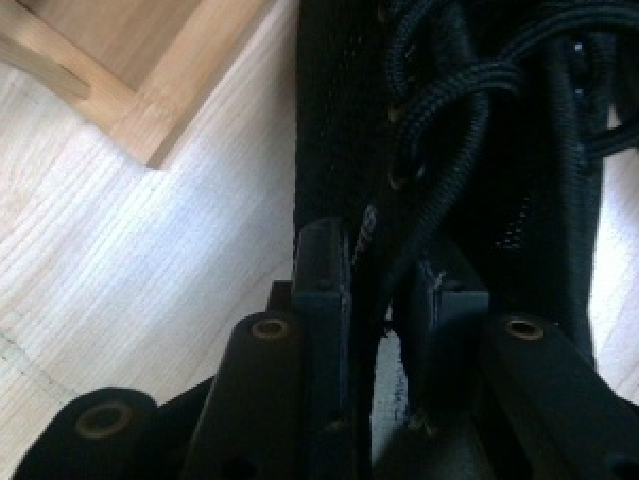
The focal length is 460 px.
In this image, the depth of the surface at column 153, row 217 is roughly 19.2 centimetres.
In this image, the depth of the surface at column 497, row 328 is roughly 7.4 centimetres.
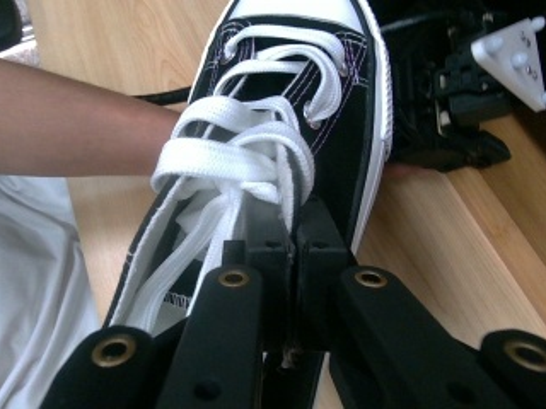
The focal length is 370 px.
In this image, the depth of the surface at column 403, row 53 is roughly 23.4 centimetres.
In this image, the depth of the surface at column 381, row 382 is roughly 5.7 centimetres.
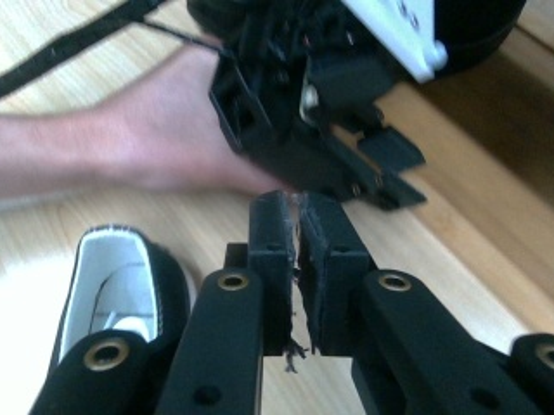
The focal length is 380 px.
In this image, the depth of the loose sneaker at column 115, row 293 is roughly 21.6 centimetres.
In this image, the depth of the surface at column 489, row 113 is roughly 30.4 centimetres.
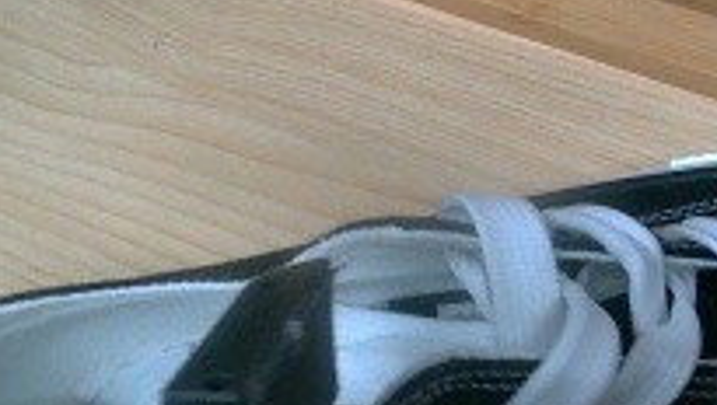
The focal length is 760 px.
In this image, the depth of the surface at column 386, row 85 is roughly 23.5 centimetres.
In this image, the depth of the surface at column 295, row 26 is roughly 25.2 centimetres.
